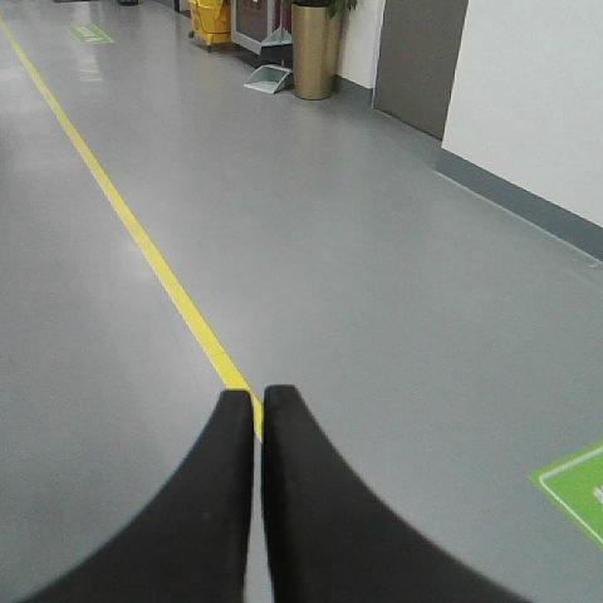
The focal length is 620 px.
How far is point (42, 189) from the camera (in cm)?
260.1
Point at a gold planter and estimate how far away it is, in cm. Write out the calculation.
Location: (317, 32)
Edges: (293, 51), (338, 51)
Apparent span = 338 − 293 = 45 px
Physical span ≈ 26.5 cm
Distance = focal length × physical span / apparent span = 620 × 26.5 / 45 = 365.1 cm
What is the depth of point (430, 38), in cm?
304.1
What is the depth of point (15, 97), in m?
3.677
